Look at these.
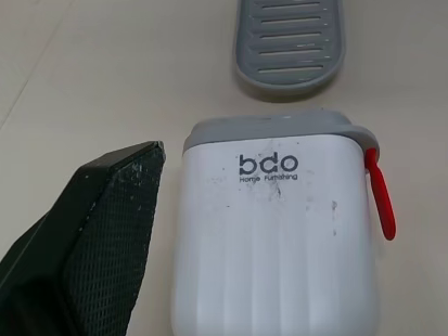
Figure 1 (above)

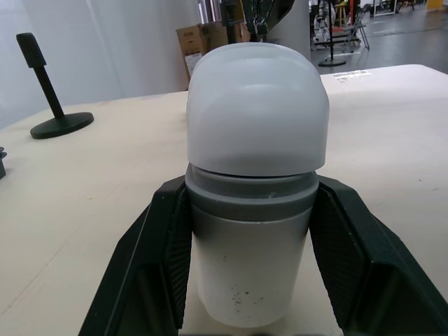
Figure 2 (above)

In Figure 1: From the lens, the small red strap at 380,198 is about 15 cm away.
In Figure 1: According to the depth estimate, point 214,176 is 14 cm from the camera.
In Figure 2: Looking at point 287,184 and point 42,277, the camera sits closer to point 287,184.
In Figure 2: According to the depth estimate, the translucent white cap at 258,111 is 7 cm from the camera.
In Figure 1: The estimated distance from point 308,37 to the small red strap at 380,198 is 10 cm.
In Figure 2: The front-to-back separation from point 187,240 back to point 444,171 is 12 cm.
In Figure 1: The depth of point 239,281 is 13 cm.
